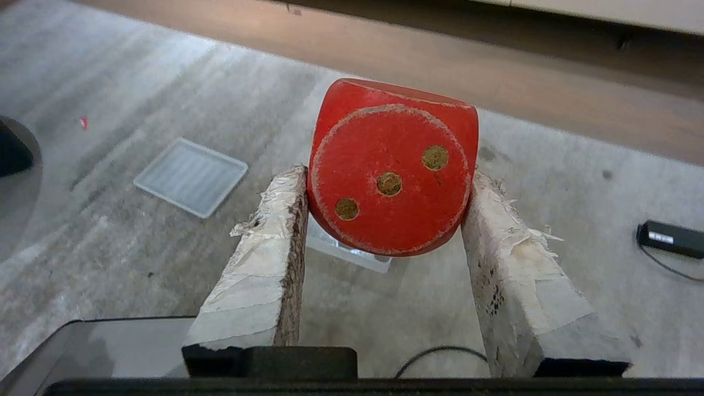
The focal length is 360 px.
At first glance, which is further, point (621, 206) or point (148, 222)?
point (148, 222)

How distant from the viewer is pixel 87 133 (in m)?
1.097

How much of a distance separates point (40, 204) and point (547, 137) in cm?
136.1

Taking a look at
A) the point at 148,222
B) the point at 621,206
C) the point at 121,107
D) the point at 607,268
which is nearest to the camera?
the point at 607,268

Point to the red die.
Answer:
(392,167)

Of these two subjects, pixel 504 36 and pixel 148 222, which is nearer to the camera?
pixel 148 222

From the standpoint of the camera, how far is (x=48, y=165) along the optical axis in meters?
1.035

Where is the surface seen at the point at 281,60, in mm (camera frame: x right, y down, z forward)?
(-239, -481, 1210)

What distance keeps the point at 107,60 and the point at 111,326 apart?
124.0cm

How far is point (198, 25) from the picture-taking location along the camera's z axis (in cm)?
140.9

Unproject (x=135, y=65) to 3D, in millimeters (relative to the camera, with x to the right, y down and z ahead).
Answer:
(-794, -498, 1288)

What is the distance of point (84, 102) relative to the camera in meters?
1.188

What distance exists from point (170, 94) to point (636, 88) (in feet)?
4.643

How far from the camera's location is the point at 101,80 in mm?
1254

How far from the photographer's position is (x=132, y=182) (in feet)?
3.157

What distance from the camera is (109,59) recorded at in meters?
1.324

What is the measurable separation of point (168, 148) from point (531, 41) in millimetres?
1182

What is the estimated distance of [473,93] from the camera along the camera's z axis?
1.030 meters
